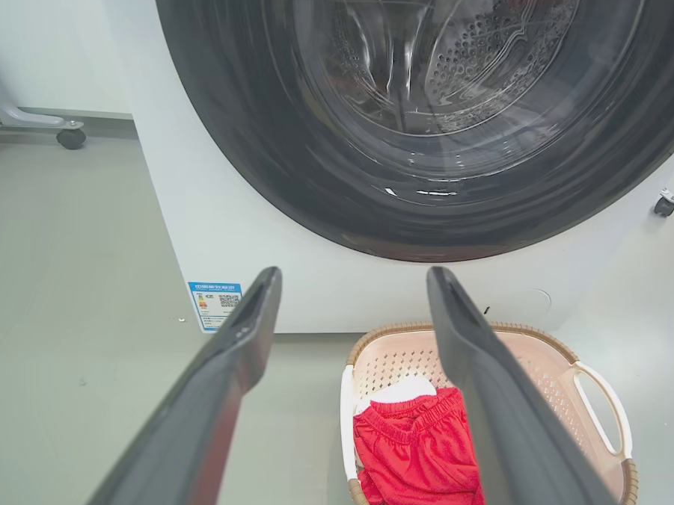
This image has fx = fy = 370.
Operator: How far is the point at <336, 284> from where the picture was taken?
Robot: I'd say 53 centimetres.
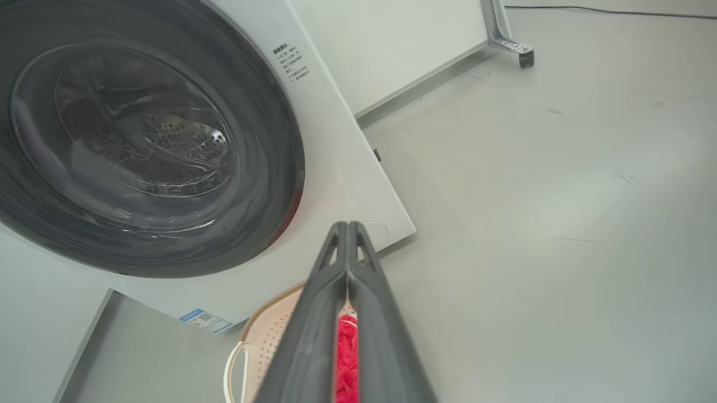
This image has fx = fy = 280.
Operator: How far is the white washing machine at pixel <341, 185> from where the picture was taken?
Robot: I'd say 51 centimetres.
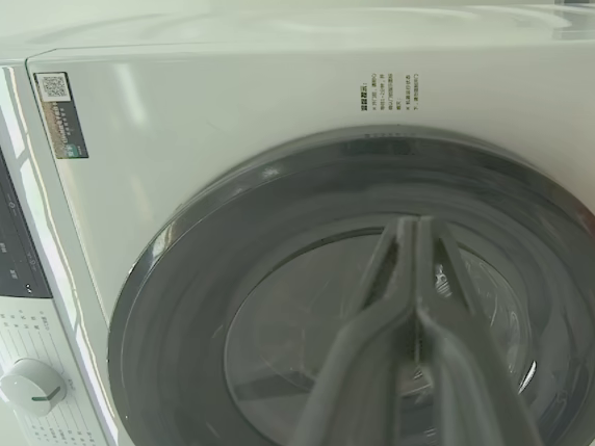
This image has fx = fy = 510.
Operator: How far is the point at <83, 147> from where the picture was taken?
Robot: I'd say 45 centimetres.
